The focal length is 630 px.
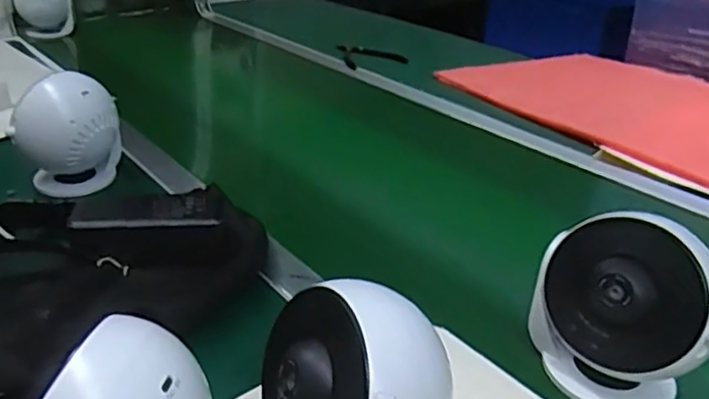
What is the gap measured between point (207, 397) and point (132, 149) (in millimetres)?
503

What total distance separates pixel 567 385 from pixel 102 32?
1.280 m

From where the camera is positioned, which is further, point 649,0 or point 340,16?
point 340,16

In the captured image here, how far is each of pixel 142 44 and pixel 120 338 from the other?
1.132 metres

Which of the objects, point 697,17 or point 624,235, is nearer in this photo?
point 624,235

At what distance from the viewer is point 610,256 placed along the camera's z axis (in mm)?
430

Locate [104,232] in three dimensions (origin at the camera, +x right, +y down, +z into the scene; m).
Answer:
(-0.207, 0.027, 0.511)

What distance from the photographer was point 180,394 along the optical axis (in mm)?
294

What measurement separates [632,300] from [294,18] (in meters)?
1.257

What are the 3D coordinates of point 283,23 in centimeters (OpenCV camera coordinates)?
(-17.7, -43.4, 152.2)

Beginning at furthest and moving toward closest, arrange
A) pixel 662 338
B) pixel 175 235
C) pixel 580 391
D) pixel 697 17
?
pixel 697 17, pixel 175 235, pixel 580 391, pixel 662 338

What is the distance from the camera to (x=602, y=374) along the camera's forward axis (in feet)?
1.532

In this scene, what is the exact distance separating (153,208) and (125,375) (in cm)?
26.6

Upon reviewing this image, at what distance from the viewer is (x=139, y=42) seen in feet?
4.338

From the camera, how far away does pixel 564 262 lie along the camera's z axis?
0.453 m

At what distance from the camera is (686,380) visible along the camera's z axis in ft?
3.545

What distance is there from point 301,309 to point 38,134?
1.320ft

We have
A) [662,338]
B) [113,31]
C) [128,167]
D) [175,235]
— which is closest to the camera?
[662,338]

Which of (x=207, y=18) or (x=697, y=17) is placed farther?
(x=207, y=18)

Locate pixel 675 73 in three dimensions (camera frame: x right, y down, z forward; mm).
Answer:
(555, -222, 1133)

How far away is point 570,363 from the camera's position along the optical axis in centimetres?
48.1

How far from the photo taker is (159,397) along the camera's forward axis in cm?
28.6

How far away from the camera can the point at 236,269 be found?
53.4 cm
